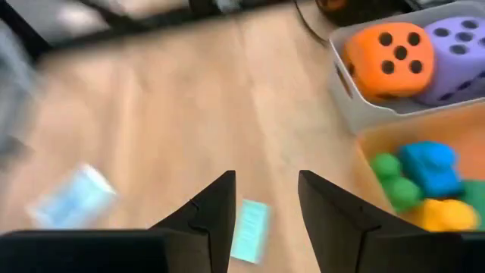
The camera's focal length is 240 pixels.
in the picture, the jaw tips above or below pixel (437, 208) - Above
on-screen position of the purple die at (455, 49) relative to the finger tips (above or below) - Above
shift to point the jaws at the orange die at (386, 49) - 14.9 centimetres to the right, 5.3 centimetres up
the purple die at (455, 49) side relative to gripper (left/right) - Right
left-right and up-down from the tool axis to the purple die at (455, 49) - 23.1 centimetres to the right, 5.3 centimetres up
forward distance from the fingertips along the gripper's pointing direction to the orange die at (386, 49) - 19.3 centimetres
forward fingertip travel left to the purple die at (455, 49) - 20.0 centimetres
